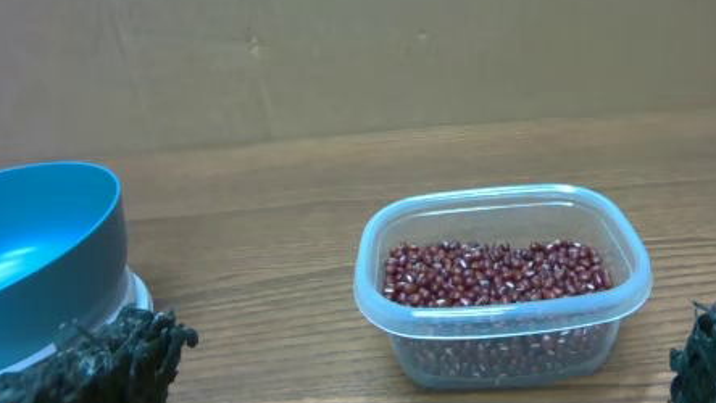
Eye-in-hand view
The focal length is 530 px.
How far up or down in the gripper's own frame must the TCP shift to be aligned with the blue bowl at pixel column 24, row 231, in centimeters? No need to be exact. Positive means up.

-14

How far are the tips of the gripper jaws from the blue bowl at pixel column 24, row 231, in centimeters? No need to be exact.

40

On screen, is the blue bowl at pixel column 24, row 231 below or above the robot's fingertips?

above

